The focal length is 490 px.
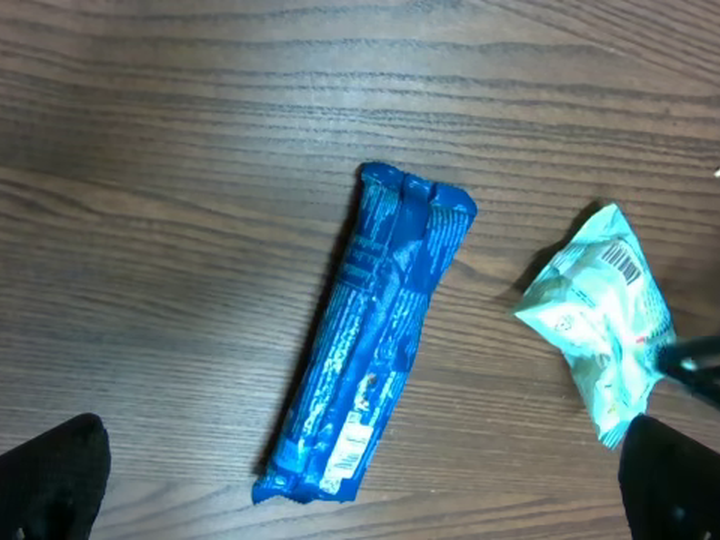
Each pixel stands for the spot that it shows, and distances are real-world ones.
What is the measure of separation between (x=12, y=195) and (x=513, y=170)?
24.4 cm

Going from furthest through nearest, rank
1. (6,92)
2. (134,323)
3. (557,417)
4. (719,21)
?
(557,417)
(719,21)
(134,323)
(6,92)

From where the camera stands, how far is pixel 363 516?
1.028ft

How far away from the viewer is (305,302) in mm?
260

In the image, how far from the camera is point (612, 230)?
0.28 m

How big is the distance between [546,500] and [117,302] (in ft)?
1.03

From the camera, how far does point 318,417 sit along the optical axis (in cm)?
25.5

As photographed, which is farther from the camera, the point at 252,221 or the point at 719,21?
the point at 719,21

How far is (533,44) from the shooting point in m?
0.25

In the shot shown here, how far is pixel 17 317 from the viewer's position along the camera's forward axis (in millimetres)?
230

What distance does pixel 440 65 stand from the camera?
9.42 inches

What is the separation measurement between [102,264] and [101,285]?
0.035 ft

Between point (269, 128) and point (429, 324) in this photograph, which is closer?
point (269, 128)

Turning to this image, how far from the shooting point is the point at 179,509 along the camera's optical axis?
0.28 meters

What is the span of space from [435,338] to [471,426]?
7.1 centimetres

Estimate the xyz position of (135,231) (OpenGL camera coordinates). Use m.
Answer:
(-0.106, 0.018, -0.230)

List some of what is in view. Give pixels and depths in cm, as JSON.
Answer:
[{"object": "green packet", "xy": [593, 324], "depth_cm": 27.0}, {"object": "barcode", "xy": [621, 269], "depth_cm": 27.2}, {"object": "blue packet", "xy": [371, 338], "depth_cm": 24.5}]

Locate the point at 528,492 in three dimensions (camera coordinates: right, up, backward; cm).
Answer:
(11.9, -15.7, -34.1)
